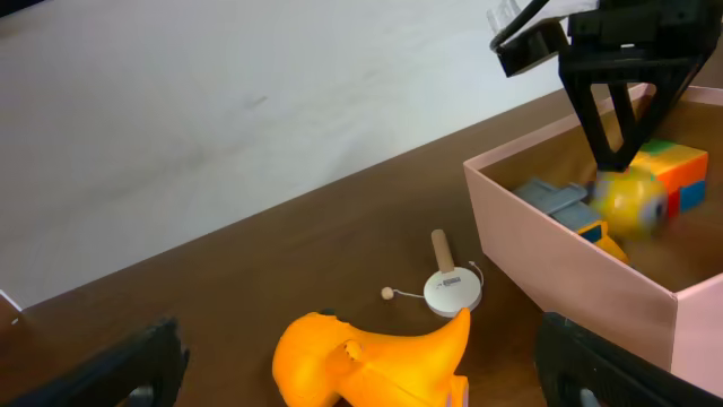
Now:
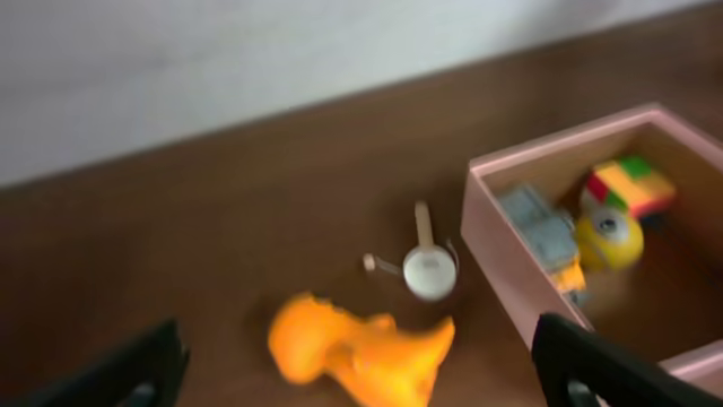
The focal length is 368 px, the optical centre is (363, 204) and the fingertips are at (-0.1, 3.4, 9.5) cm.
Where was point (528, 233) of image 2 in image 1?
[543, 209]
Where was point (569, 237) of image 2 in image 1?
[587, 205]
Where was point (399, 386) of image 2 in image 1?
[410, 383]
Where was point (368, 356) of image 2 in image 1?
[372, 354]
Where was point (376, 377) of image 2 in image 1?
[383, 374]
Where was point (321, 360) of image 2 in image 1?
[324, 370]
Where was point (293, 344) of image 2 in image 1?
[294, 360]
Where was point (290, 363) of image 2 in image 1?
[294, 383]
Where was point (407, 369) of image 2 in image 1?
[419, 364]
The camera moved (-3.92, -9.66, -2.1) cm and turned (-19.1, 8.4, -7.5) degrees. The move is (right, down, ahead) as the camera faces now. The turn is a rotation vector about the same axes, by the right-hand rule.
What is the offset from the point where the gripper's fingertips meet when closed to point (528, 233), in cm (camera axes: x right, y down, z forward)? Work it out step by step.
In image 1: (543, 209)
Lens distortion: small
Corrected for the turn = (543, 209) rotated by (19.1, -8.4, 7.5) degrees = (492, 106)
Disparity in y = 106 − 233 = -127 px
Pixels from centre = 106 − 204 = -98 px
Depth = (focal length × move down − pixels from centre × move ahead) / disparity = (368 × (-9.66) − (-98) × (-2.1)) / (-127) = (-3554.88 − 205.8) / (-127) = -3760.68 / (-127) = 29.6 cm
Right of the camera = (x − centre x) × depth / focal length = (528 − 363) × 29.6 / 368 = 13.3 cm
Down from the camera = (y − centre y) × depth / focal length = (233 − 204) × 29.6 / 368 = 2.3 cm
Offset = (right, down, depth) − fingertips = (13.3, 2.3, 29.6) − (-0.1, 3.4, 9.5) = (13.4, -1.1, 20.1) cm
Between the fingers? no
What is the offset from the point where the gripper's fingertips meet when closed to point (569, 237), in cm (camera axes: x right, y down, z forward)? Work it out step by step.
In image 1: (587, 205)
Lens distortion: small
Corrected for the turn = (587, 205) rotated by (19.1, -8.4, 7.5) degrees = (532, 108)
Disparity in y = 108 − 237 = -129 px
Pixels from centre = 108 − 204 = -96 px
Depth = (focal length × move down − pixels from centre × move ahead) / disparity = (368 × (-9.66) − (-96) × (-2.1)) / (-129) = (-3554.88 − 201.6) / (-129) = -3756.48 / (-129) = 29.1 cm
Right of the camera ≈ 16.5 cm
Down from the camera ≈ 2.7 cm
Offset = (right, down, depth) − fingertips = (16.5, 2.7, 29.1) − (-0.1, 3.4, 9.5) = (16.6, -0.7, 19.6) cm
Between the fingers? no
